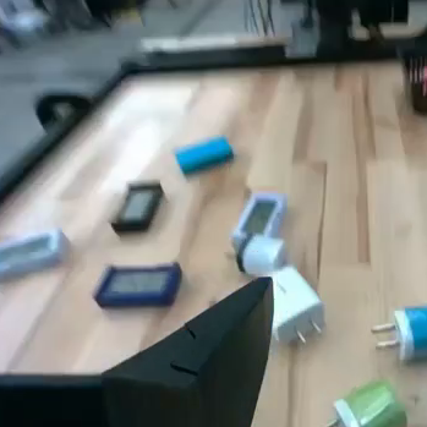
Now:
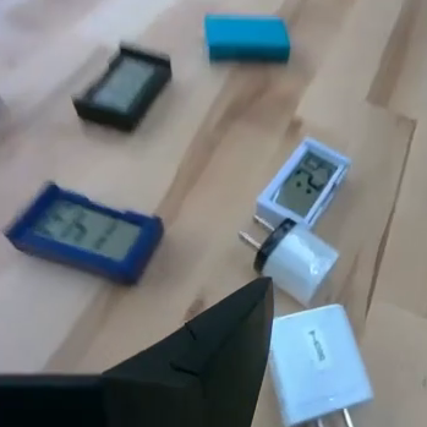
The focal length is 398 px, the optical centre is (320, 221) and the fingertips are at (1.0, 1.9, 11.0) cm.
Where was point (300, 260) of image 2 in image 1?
[261, 250]
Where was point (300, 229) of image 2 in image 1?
[258, 237]
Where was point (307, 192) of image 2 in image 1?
[262, 222]
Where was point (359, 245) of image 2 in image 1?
[304, 241]
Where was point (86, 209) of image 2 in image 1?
[133, 274]
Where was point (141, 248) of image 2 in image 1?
[170, 283]
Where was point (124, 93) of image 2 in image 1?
[138, 210]
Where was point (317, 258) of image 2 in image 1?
[270, 246]
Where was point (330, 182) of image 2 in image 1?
[275, 212]
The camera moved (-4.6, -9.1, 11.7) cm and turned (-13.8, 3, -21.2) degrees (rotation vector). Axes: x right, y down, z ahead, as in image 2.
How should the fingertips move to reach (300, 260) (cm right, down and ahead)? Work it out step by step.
In image 1: (261, 250)
Lens distortion: small
With the camera's turn undone = (261, 250) rotated by (13.8, -3, 21.2) degrees = (250, 127)
Parallax in y = 127 - 260 = -133 px
Pixels from centre = 127 - 221 = -94 px
Depth = (focal length × move down - pixels from centre × move ahead) / parallax = (398 × (-9.1) - (-94) × 11.7) / (-133) = (-3621.8 - (-1099.8)) / (-133) = -2522 / (-133) = 19.0 cm
Right of the camera = (x - centre x) × depth / focal length = (300 - 320) × 19.0 / 398 = -1.0 cm
Down from the camera = (y - centre y) × depth / focal length = (260 - 221) × 19.0 / 398 = 1.9 cm
Offset = (right, down, depth) - fingertips = (-1.0, 1.9, 19.0) - (1.0, 1.9, 11.0) = (-2.0, 0.0, 8.0) cm
Between the fingers? no
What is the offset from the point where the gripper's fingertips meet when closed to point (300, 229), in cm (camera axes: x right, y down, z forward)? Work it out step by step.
In image 1: (258, 237)
Lens distortion: small
With the camera's turn undone = (258, 237) rotated by (13.8, -3, 21.2) degrees = (251, 113)
Parallax in y = 113 - 229 = -116 px
Pixels from centre = 113 - 221 = -108 px
Depth = (focal length × move down - pixels from centre × move ahead) / parallax = (398 × (-9.1) - (-108) × 11.7) / (-116) = (-3621.8 - (-1263.6)) / (-116) = -2358.2 / (-116) = 20.3 cm
Right of the camera = (x - centre x) × depth / focal length = (300 - 320) × 20.3 / 398 = -1.0 cm
Down from the camera = (y - centre y) × depth / focal length = (229 - 221) × 20.3 / 398 = 0.4 cm
Offset = (right, down, depth) - fingertips = (-1.0, 0.4, 20.3) - (1.0, 1.9, 11.0) = (-2.0, -1.5, 9.3) cm
Between the fingers? no
